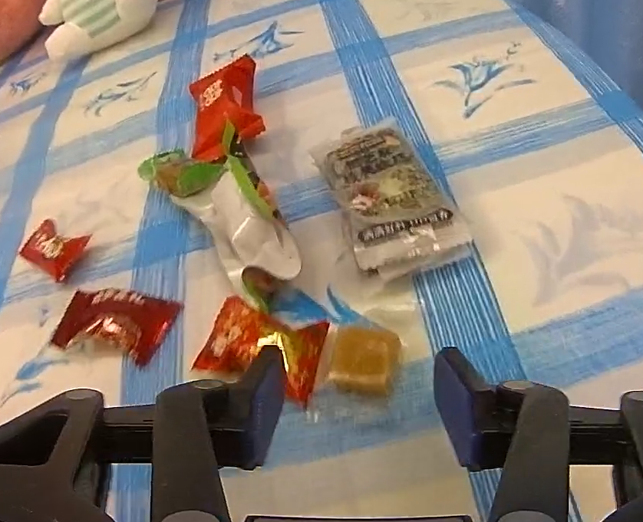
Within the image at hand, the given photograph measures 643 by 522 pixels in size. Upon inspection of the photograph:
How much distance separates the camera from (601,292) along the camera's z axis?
0.190 m

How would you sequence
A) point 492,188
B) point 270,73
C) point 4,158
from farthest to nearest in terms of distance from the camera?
point 4,158, point 270,73, point 492,188

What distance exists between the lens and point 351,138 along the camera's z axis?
25.5 cm

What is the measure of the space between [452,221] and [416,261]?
0.020 m

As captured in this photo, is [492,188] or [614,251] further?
[492,188]

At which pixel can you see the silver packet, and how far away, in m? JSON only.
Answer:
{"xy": [394, 189], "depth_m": 0.224}

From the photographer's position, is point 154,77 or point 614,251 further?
point 154,77

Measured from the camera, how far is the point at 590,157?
0.766 feet

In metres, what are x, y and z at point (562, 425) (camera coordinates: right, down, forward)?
(0.036, 0.026, 0.080)

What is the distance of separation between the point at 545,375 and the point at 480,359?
2.3 cm

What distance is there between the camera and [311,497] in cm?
17.3

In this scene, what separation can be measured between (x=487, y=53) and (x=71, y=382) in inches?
10.99

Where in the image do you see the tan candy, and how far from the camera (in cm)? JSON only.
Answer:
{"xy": [364, 359], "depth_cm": 19.1}

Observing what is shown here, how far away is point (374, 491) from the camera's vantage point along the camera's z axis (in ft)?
0.553

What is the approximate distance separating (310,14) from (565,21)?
1.531 ft

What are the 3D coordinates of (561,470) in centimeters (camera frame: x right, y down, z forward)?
(3.1, 2.8, 6.8)

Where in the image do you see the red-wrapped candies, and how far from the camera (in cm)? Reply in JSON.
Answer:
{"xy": [113, 321], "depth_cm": 22.9}

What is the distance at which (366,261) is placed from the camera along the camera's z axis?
0.207 metres

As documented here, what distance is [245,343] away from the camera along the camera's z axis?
198mm

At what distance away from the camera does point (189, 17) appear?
46.3 centimetres
